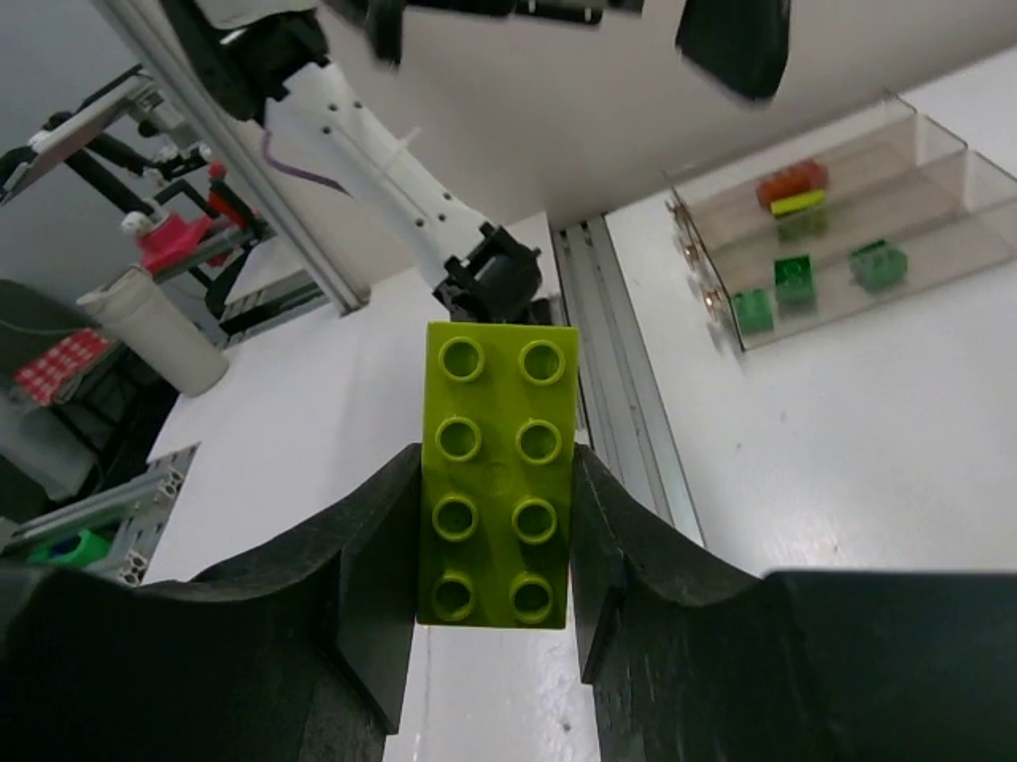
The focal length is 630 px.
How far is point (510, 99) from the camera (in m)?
0.737
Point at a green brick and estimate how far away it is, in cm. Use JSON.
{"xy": [499, 392], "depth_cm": 12.8}
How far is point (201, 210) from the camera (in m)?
1.608
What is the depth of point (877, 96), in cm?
73.3
